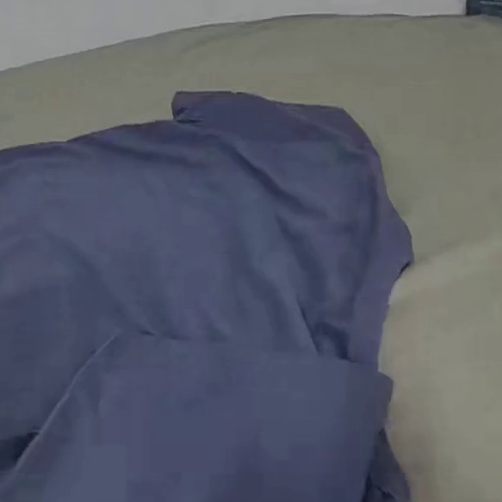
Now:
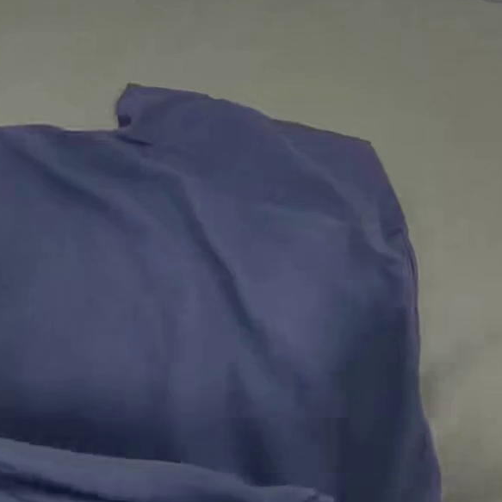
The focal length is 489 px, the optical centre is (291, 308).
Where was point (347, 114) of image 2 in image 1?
[322, 98]
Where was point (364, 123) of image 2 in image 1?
[334, 100]
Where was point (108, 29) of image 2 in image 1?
[134, 79]
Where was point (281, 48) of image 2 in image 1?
[268, 71]
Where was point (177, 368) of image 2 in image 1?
[242, 215]
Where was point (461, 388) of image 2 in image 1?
[418, 205]
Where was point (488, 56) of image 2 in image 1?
[422, 52]
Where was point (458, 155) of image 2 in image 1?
[401, 106]
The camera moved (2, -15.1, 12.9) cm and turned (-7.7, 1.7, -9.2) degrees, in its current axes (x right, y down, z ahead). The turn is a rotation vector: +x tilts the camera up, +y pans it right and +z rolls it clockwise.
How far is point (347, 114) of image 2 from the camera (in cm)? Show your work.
In image 1: (322, 98)
Lens distortion: too large to triangulate
Depth by eye: about 37.3 cm
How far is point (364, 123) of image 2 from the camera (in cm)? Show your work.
In image 1: (334, 100)
Lens distortion: too large to triangulate
Depth by eye: about 36.5 cm
